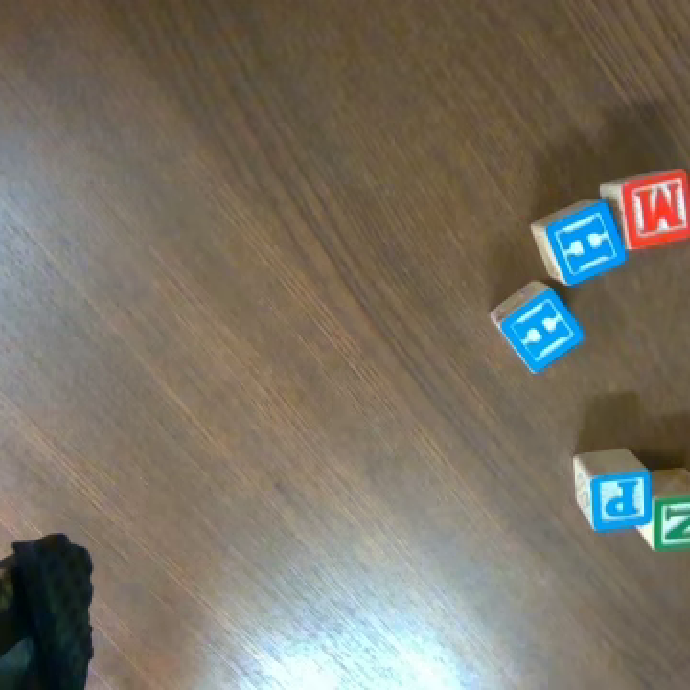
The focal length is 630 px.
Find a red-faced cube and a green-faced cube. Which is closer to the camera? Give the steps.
Red-faced cube: at (648, 198), depth ≈ 27.6 cm
Green-faced cube: at (677, 529), depth ≈ 31.4 cm
Comparison: 27.6 < 31.4
Answer: red-faced cube
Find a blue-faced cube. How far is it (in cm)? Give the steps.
Pixel: (537, 324)
Edge pixels: (515, 295), (560, 355)
Size in pixels = √((560 - 515)² + (355 - 295)²) = 75 px
Actual size ≈ 3.5 cm
Depth = focal length × actual size / size in pixels = 630 × 3.5 / 75 = 29.4 cm
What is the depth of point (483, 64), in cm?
29.2
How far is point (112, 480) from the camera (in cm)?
34.0
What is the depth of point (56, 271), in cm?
31.4
